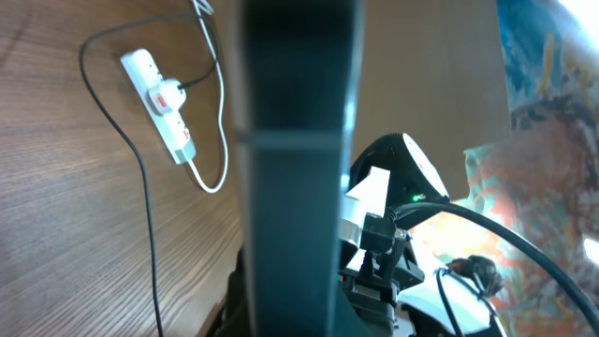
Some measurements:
- Is it more than 4 m from the camera to the point at <536, 166>? (yes/no)
- No
- Is it more than 0.27 m from the camera to the point at <107, 81>? (yes/no)
- Yes
- Is it more than 3.4 m from the camera to the point at <517, 80>? (yes/no)
- No
- Is it more than 1 m from the camera to the point at <191, 242>? (yes/no)
- No
- Is it more than 2 m from the camera to the point at <223, 90>? (yes/no)
- No
- Is it more than 2 m from the camera to the point at <539, 212>? (yes/no)
- Yes
